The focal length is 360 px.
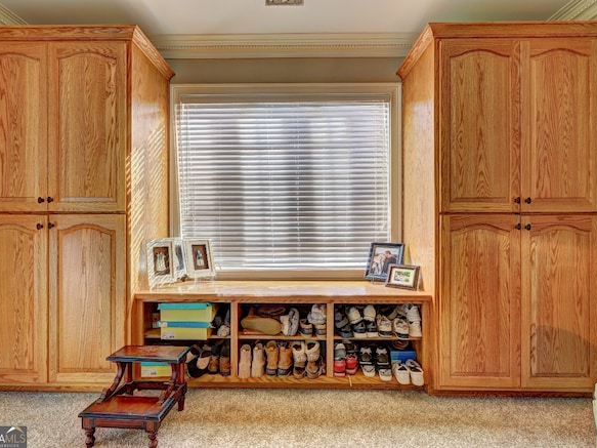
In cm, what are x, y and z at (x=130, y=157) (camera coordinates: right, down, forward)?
(-102, -40, 214)

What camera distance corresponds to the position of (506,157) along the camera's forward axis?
2113 millimetres

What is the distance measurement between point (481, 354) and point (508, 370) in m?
0.18

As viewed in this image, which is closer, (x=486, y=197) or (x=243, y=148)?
(x=486, y=197)

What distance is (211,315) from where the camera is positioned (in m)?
2.27

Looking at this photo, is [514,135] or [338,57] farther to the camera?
[338,57]

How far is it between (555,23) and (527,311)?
5.48 ft

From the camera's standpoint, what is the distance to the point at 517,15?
2.46 metres

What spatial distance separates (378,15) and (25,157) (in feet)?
7.91

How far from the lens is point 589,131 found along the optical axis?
2.12 m

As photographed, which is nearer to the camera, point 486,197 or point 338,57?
point 486,197

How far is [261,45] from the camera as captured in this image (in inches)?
106

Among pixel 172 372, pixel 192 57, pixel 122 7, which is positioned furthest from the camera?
pixel 192 57

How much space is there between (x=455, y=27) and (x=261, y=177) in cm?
156

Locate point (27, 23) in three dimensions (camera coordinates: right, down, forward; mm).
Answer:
(-1905, -1408, 2463)

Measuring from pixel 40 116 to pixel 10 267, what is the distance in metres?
0.92

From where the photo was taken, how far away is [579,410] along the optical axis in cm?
207

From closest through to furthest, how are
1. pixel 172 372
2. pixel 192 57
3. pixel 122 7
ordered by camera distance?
pixel 172 372
pixel 122 7
pixel 192 57

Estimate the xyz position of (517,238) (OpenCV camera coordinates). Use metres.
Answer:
(1.28, 0.08, 2.13)

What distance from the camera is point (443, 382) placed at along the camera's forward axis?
2.15 metres

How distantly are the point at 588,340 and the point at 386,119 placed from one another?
6.23 feet

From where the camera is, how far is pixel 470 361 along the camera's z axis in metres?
2.15

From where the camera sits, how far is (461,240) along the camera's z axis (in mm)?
2137
